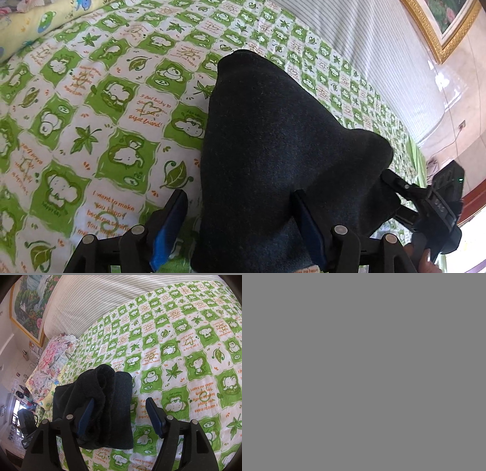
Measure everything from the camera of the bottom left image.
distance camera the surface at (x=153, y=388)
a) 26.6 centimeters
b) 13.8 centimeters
b
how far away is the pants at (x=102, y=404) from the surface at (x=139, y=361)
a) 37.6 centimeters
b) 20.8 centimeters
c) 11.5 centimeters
c
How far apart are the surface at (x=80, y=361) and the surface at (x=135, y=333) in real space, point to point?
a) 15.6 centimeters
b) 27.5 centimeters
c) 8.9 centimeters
b
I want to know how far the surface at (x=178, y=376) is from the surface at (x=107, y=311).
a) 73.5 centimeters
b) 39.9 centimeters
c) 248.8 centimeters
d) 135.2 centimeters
b
